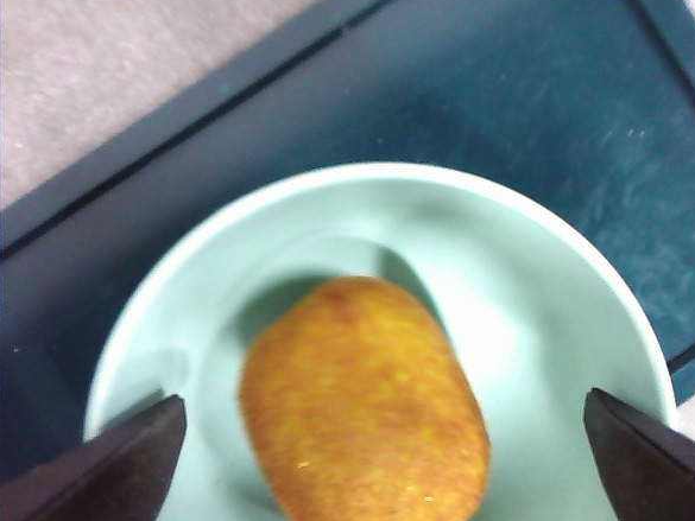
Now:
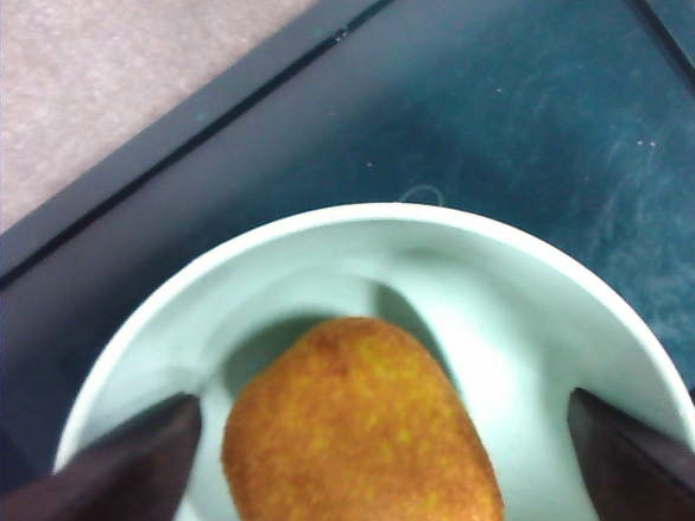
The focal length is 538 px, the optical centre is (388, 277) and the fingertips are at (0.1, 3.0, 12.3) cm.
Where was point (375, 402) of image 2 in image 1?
[377, 347]
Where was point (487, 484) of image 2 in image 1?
[476, 424]
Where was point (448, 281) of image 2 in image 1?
[449, 245]
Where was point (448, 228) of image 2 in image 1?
[449, 189]
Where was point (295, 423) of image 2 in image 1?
[305, 363]
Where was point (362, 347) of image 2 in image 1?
[366, 299]
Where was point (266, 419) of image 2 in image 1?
[280, 360]
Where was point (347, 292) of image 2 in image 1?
[353, 254]
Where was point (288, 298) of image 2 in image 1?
[297, 259]
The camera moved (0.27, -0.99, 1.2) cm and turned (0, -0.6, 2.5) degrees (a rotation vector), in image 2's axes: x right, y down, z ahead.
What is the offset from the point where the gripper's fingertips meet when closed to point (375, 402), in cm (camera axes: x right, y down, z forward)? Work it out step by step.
Same point in image 1: (377, 347)
Lens distortion: small
Without the rotation = (377, 347) rotated by (0, 0.6, -2.5) degrees = (386, 347)
Parallax in y = 347 − 402 = -55 px
Pixels from centre = 347 − 277 = 70 px
Depth = (focal length × move down − pixels from centre × move ahead) ÷ parallax = (538 × (-0.99) − 70 × 1.2) ÷ (-55) = (-532.62 − 84) ÷ (-55) = -616.62 ÷ (-55) = 11.2 cm
Right of the camera = (x − centre x) × depth ÷ focal length = (375 − 388) × 11.2 ÷ 538 = -0.3 cm
Down from the camera = (y − centre y) × depth ÷ focal length = (402 − 277) × 11.2 ÷ 538 = 2.6 cm
From the fingertips = (right, down, depth) − fingertips = (-0.3, 2.6, 11.2) − (0.1, 3.0, 12.3) = (-0.4, -0.4, -1.1) cm
Between the fingers? yes
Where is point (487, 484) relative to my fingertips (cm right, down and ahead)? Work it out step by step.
Same point in image 1: (476, 424)
Lens distortion: small
Without the rotation = (476, 424) rotated by (0, 0.6, -2.5) degrees = (488, 420)
Parallax in y = 420 − 484 = -64 px
Pixels from centre = 420 − 277 = 143 px
Depth = (focal length × move down − pixels from centre × move ahead) ÷ parallax = (538 × (-0.99) − 143 × 1.2) ÷ (-64) = (-532.62 − 171.6) ÷ (-64) = -704.22 ÷ (-64) = 11.0 cm
Right of the camera = (x − centre x) × depth ÷ focal length = (487 − 388) × 11.0 ÷ 538 = 2.0 cm
Down from the camera = (y − centre y) × depth ÷ focal length = (484 − 277) × 11.0 ÷ 538 = 4.2 cm
From the fingertips = (right, down, depth) − fingertips = (2.0, 4.2, 11.0) − (0.1, 3.0, 12.3) = (1.9, 1.2, -1.3) cm
Between the fingers? yes
